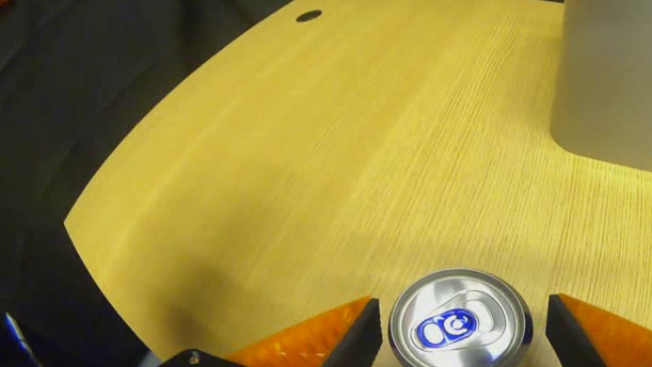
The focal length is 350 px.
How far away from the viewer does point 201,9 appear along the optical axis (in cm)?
68.7

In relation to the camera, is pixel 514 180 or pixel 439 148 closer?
pixel 514 180

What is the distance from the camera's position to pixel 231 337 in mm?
247

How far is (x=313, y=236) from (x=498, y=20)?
38.9 centimetres

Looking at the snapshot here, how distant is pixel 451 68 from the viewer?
1.084 feet

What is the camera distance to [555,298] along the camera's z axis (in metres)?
0.119

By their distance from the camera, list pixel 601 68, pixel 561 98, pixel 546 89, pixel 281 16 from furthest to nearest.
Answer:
pixel 281 16 > pixel 546 89 > pixel 561 98 > pixel 601 68

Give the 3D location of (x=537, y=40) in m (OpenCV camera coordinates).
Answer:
(0.241, -0.202, 0.315)

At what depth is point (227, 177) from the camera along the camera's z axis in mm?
362

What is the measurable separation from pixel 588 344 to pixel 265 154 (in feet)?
1.087

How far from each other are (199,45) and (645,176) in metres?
0.921

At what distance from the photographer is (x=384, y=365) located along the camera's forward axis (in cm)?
19.2

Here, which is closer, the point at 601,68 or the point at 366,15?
the point at 601,68

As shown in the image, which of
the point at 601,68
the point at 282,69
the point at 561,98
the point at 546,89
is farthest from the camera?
the point at 282,69

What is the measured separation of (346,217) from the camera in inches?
10.55

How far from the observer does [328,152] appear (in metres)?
0.319

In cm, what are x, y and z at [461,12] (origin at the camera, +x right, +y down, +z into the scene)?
(17.6, -28.6, 40.6)

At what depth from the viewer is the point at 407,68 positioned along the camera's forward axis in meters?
0.357

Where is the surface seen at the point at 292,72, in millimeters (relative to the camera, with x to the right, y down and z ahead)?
(-54, -165, 439)

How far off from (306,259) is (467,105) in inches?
8.39

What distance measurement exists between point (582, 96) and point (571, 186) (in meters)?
0.080

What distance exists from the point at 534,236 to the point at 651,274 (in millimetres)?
94
